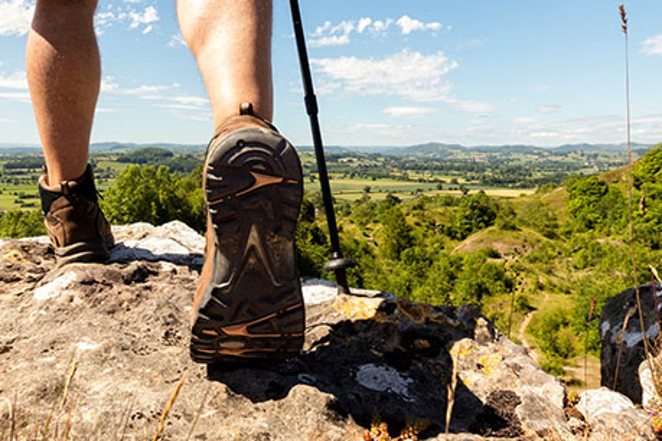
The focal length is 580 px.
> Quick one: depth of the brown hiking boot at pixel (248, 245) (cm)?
Along the camera's viewing axis, the brown hiking boot at pixel (248, 245) is 71.8 cm out.
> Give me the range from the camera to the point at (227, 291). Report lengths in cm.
The point at (227, 291) sits 71.4 cm from the camera.
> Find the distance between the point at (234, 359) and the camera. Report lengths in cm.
The estimated depth of the point at (234, 359) from the camera is 76.5 cm.
